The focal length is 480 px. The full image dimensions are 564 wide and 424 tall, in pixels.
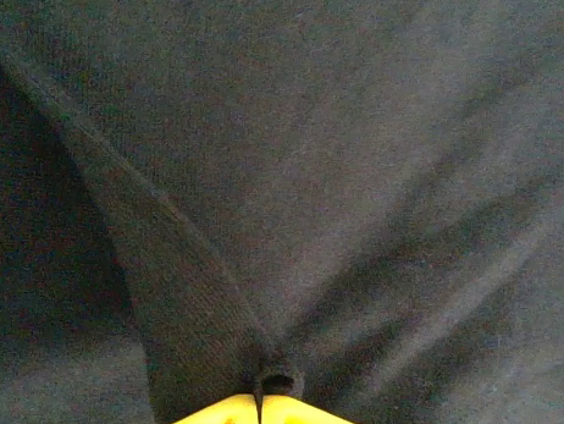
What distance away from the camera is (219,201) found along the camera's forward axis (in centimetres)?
11.6

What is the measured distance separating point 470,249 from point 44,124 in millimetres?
148

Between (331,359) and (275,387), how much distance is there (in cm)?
4.6

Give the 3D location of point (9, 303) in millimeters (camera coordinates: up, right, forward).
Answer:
(-18, -55, 92)

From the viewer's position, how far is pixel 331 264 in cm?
13.8

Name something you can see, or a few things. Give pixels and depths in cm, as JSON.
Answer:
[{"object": "black cloth t-shirt", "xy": [386, 130], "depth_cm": 14.2}]

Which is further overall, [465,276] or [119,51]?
[465,276]

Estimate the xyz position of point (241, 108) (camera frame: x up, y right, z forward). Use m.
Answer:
(0.024, -0.010, 0.114)

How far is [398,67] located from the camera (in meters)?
0.139

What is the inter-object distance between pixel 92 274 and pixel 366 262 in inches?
3.19

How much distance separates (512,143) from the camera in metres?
0.181

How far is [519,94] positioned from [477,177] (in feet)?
0.114

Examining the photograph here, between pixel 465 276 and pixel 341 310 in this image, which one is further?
pixel 465 276

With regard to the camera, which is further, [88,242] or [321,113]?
[321,113]

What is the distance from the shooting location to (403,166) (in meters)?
0.150

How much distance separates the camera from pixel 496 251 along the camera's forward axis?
18.8 cm

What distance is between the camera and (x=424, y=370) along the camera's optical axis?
6.79 inches

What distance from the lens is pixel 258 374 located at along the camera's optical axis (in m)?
0.102
